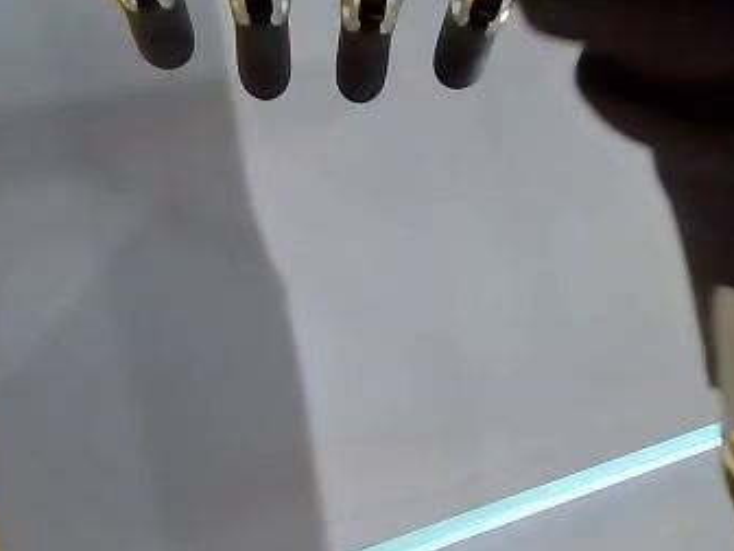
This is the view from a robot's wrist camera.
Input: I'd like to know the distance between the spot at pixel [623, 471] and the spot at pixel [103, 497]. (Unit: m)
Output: 0.558 m.
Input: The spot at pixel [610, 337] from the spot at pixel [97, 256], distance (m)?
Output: 0.566 m.
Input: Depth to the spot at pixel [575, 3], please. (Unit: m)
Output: 0.078 m.
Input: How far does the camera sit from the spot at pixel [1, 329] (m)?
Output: 0.596 m.
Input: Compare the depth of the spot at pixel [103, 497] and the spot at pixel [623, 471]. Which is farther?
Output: The spot at pixel [623, 471].
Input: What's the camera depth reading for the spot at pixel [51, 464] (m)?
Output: 0.606 m.
